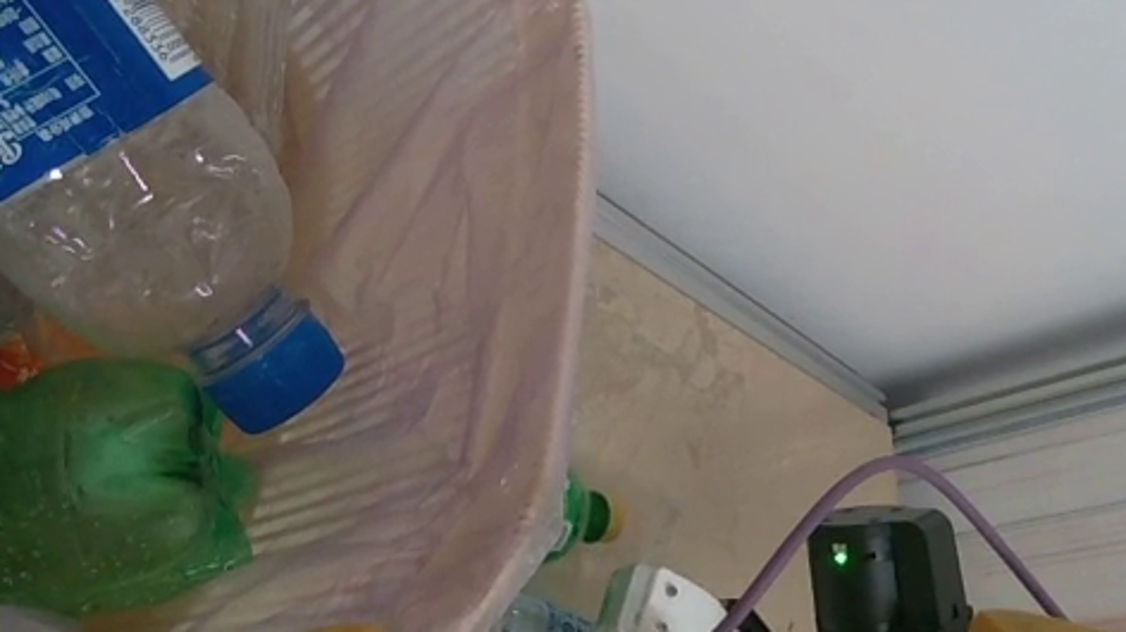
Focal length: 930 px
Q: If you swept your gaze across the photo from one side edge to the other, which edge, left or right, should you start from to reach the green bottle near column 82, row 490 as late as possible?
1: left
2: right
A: 2: right
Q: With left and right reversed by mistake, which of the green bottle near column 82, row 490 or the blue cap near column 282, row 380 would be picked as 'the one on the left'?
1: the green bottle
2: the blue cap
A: 2: the blue cap
